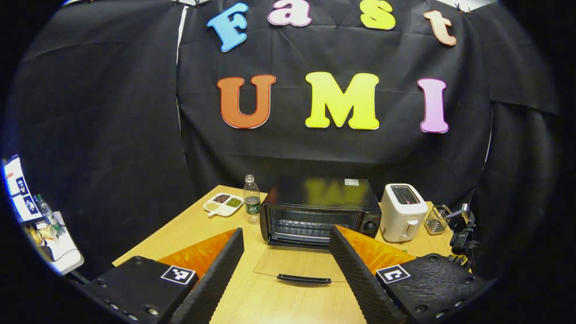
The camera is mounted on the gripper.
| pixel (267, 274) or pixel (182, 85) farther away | pixel (182, 85) |
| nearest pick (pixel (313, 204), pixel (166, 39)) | pixel (313, 204) |
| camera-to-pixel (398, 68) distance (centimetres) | 67.4 |
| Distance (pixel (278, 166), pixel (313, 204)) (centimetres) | 44.9 |
